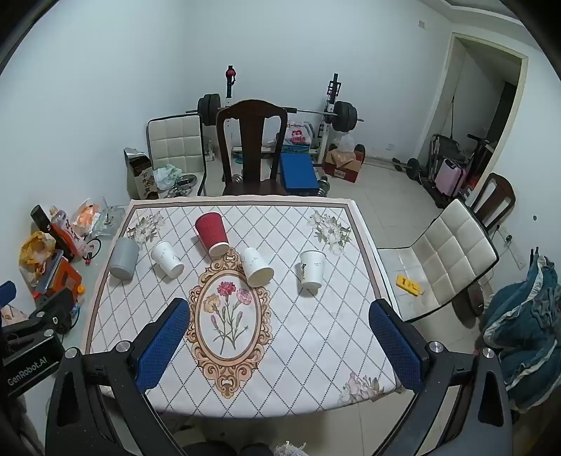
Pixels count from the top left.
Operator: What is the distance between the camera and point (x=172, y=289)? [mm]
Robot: 530 millimeters
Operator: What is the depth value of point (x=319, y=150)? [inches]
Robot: 87.3 inches
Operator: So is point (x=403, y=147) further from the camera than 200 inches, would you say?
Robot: No
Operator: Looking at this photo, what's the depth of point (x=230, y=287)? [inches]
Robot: 21.8 inches
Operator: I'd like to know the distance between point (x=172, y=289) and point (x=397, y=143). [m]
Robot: 3.079 meters
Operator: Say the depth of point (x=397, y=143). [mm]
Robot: 2441 millimeters
